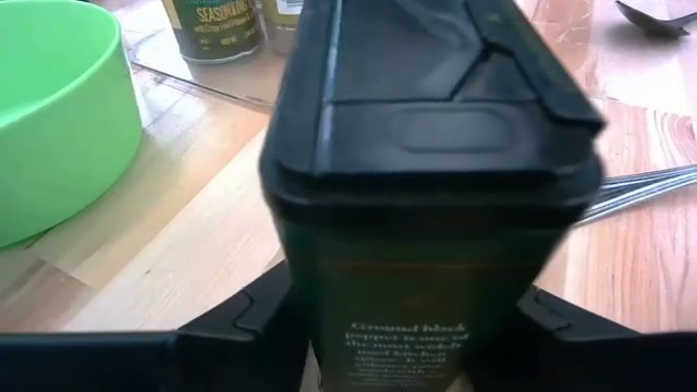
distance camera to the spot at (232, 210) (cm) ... 13.0
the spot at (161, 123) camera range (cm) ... 16.7
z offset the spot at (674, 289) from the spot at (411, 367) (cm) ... 2.8
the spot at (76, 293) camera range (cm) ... 10.9
